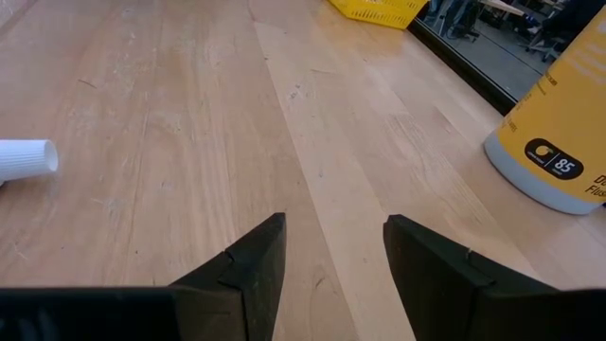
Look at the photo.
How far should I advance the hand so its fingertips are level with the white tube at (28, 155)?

1.1 in ahead.

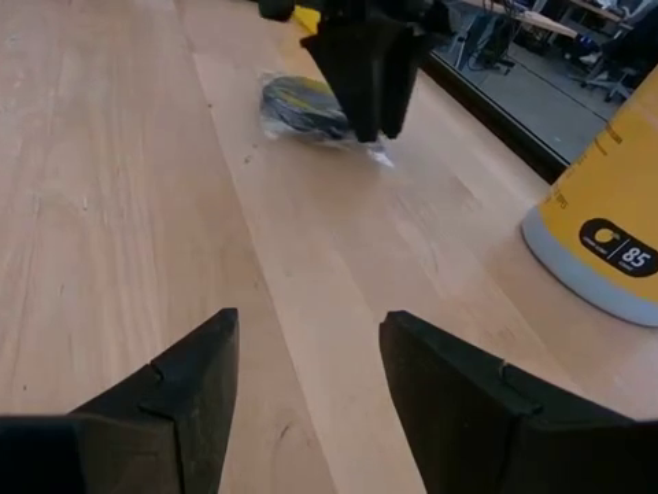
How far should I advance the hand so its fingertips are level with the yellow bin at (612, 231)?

5.5 in ahead.

